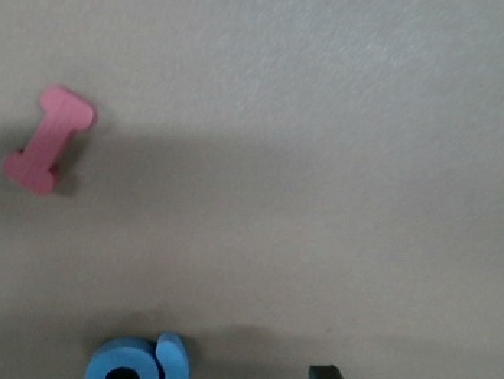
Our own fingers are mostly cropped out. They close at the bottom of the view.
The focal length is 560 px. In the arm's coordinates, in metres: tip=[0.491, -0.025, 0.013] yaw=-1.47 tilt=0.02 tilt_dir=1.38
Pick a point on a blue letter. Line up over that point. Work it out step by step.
Blue letter: pixel (136, 376)
Where the gripper would land: (148, 359)
Offset right in the image: about -0.004 m
Offset up in the image: about -0.008 m
Image right, in the arm's axes = (cos(yaw), sin(yaw)) = (cos(-1.47), sin(-1.47)) = (0.101, -0.995)
Image up, in the arm's axes = (-sin(yaw), cos(yaw)) = (0.995, 0.101)
Move = offset right * image right + offset up * image up = -0.004 * (0.101, -0.995) + (-0.008) * (0.995, 0.101) = (-0.008, 0.003) m
Target = tip + move = (0.491, -0.025) + (-0.008, 0.003) = (0.483, -0.022) m
Distance to move = sqrt((-0.008)^2 + 0.003^2) = 0.009 m
Already lined up (within 0.02 m)? 0.009 < 0.02, so yes
